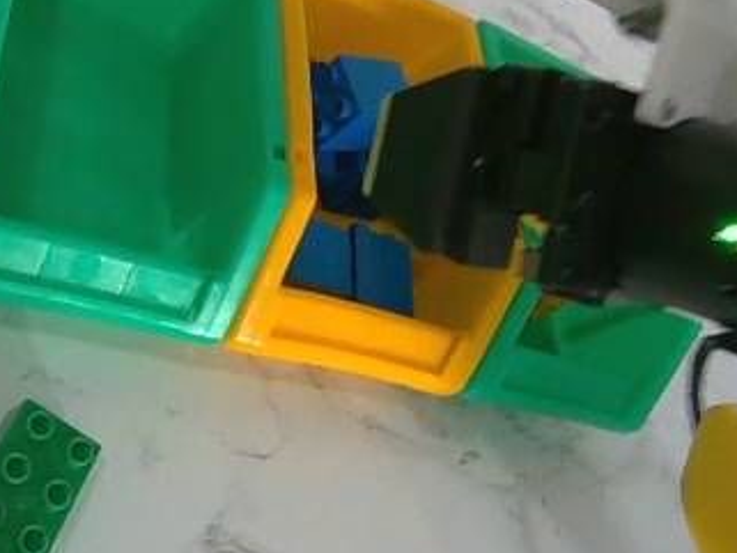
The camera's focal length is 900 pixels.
> Need depth of the surface at (102, 494) from the camera. (Unit: centimeters)
31.8 centimeters
> If you stretched a string from the surface at (416, 72) straight to the green bricks at (5, 512), how long would it be, in centimeters?
28.6 centimeters
> Less than 40 centimeters from the camera: is that where the green bricks at (5, 512) is? Answer yes or no.
yes
> Could you work out the distance between the surface at (102, 494) and the surface at (1, 81), in centimeters?
16.9 centimeters
